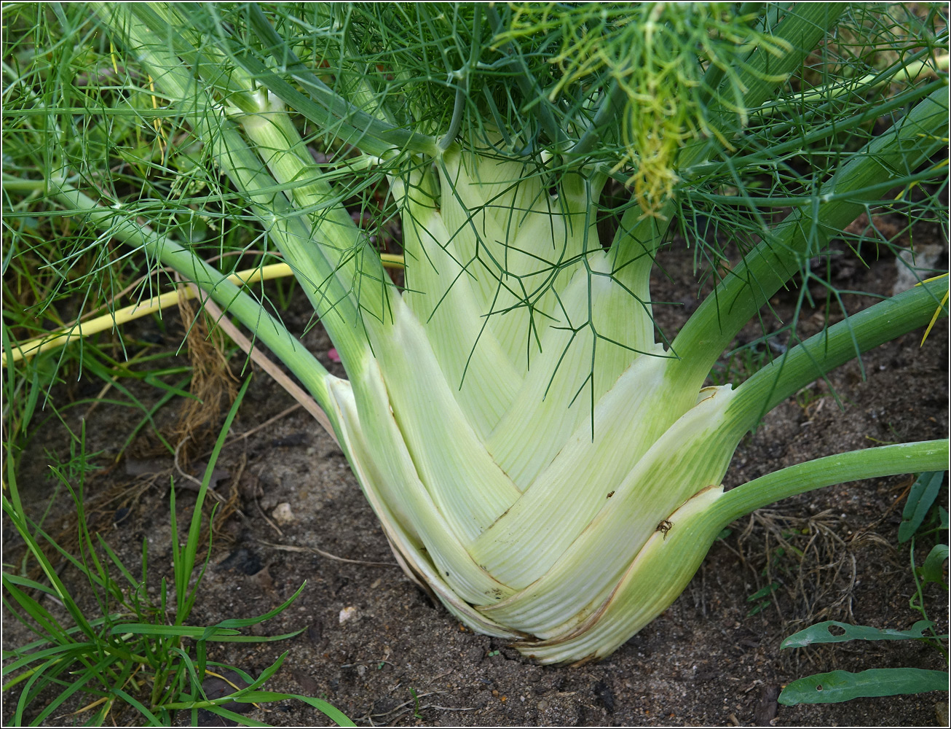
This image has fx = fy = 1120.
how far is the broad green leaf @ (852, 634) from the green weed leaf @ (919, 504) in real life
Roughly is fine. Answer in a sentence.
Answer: Between the green weed leaf @ (919, 504) and the broad green leaf @ (852, 634), the distance is 7 centimetres.
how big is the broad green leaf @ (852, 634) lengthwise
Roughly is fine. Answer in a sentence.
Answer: The maximum extent of the broad green leaf @ (852, 634) is roughly 5 centimetres.
